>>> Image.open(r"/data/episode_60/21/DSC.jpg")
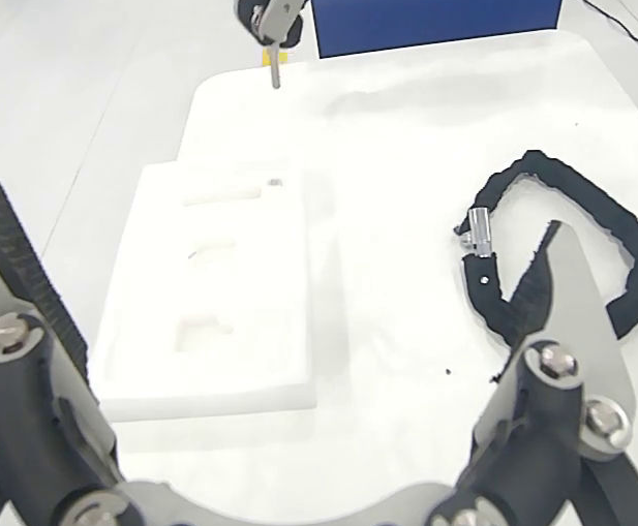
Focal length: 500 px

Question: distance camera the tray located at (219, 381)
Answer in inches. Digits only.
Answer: 16.8

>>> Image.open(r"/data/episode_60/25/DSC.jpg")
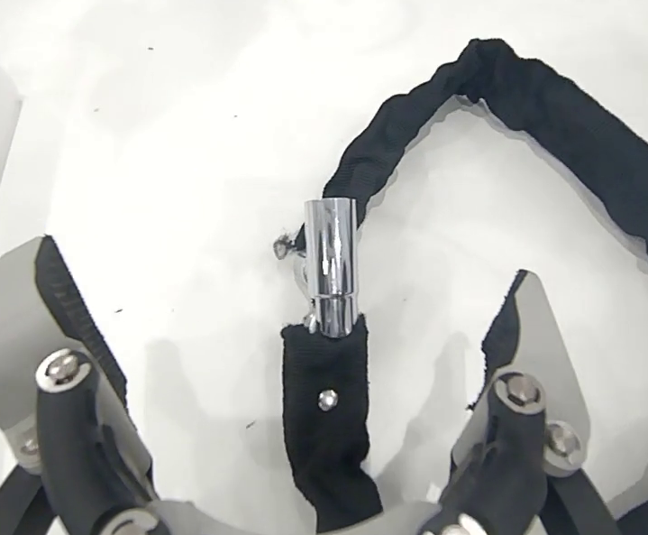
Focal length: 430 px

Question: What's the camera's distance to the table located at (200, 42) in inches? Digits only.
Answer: 10.2

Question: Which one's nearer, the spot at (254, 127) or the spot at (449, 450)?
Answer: spot at (449, 450)

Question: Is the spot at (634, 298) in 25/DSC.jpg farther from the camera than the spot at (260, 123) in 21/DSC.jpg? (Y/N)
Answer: N

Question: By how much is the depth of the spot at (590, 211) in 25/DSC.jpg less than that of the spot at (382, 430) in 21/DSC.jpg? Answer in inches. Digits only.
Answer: 9.0

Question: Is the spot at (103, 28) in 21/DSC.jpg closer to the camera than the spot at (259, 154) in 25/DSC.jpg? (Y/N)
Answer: N

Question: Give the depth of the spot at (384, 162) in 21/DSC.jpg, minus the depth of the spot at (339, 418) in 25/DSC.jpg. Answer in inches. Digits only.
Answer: 18.2

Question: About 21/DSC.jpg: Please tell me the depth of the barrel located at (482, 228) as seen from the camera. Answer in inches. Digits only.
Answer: 19.1

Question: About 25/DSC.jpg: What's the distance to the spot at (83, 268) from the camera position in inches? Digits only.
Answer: 7.7

